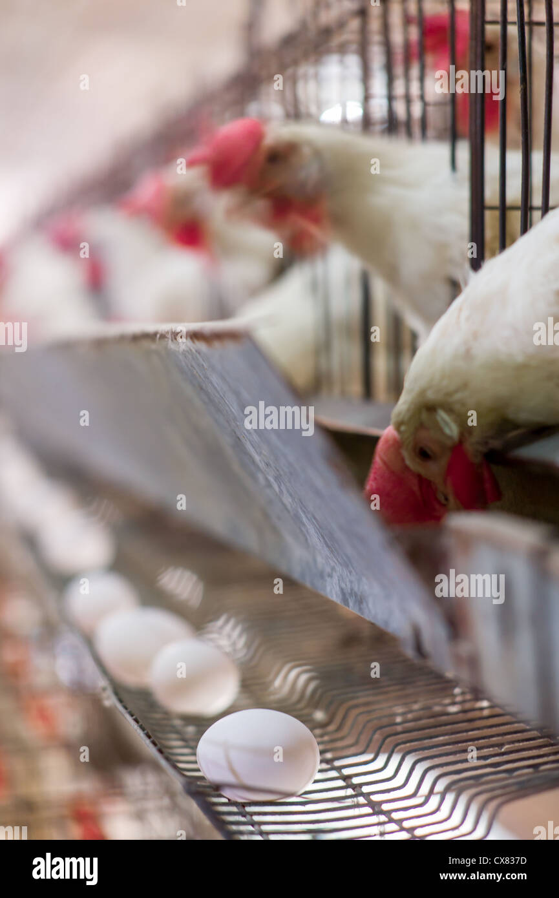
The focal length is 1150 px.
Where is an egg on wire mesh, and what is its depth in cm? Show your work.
Position in the image: (259, 755)
Opposite edges: (197, 752), (319, 758)
Size in the image = √((319 − 197)² + (758 − 752)²) = 122 px
True size ≈ 5.5 cm
Distance = focal length × true size / size in the image = 1150 × 5.5 / 122 = 51.8 cm
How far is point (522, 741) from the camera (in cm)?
50.6
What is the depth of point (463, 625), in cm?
49.7
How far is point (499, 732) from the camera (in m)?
0.512
